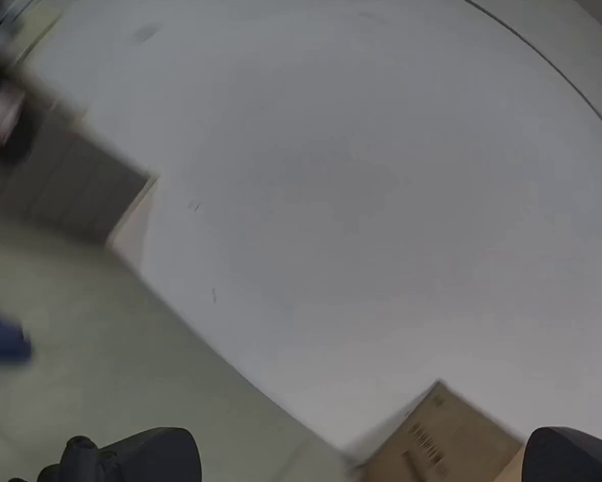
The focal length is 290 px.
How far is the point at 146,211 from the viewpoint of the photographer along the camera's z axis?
1.240 metres

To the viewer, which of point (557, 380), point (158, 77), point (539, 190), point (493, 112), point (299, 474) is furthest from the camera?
point (158, 77)

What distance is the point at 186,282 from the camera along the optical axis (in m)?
1.153

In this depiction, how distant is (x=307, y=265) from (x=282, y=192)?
1.051 feet

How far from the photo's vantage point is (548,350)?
936 millimetres

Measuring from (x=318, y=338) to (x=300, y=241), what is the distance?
1.269 feet

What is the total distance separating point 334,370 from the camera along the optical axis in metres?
1.033

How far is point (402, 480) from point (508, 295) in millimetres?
897

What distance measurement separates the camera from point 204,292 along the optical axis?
1138mm

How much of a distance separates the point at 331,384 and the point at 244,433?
1.461ft

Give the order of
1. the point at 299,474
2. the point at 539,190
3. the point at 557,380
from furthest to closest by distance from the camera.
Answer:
the point at 539,190, the point at 557,380, the point at 299,474

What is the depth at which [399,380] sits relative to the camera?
1.003 metres

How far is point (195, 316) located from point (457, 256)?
111.3 cm

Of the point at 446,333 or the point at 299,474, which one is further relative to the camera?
the point at 446,333

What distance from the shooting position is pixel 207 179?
4.085 feet

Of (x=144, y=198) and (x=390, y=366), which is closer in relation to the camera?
(x=390, y=366)

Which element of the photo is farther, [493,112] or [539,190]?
[493,112]

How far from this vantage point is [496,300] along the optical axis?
1029 millimetres

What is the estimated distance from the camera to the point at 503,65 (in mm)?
1318

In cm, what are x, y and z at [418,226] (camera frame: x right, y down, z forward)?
(47.7, -7.1, 113.1)

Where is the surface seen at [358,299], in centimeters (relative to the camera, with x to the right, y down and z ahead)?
(22.0, 22.6, 108.6)

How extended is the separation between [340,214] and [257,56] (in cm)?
101.8

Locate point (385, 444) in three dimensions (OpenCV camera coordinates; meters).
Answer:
(0.313, 0.807, 0.917)
